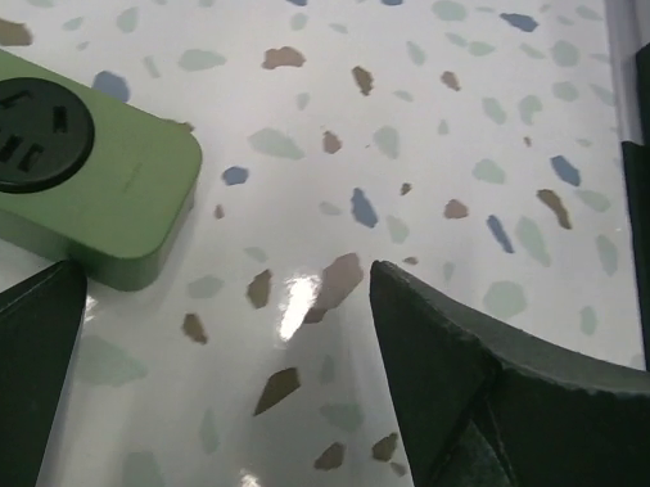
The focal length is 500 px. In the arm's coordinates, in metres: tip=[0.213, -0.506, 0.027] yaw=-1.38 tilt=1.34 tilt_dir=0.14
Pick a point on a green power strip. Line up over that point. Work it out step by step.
Green power strip: at (100, 198)
Spot straight below the gripper: (218, 287)
Error right in the picture: about -0.036 m
Error up in the picture: about 0.013 m
Picture right, in the arm's axes = (cos(yaw), sin(yaw)) = (cos(-1.38), sin(-1.38)) = (0.190, -0.982)
Picture up, in the arm's axes = (-sin(yaw), cos(yaw)) = (0.982, 0.190)
Move = error right * picture right + error up * picture up = -0.036 * (0.190, -0.982) + 0.013 * (0.982, 0.190) = (0.006, 0.038) m
Goal = tip + move = (0.213, -0.506) + (0.006, 0.038) = (0.219, -0.468) m
Length of the move = sqrt(0.006^2 + 0.038^2) = 0.038 m
Lined up to begin with (within 0.02 m)? 0.038 >= 0.02, so no
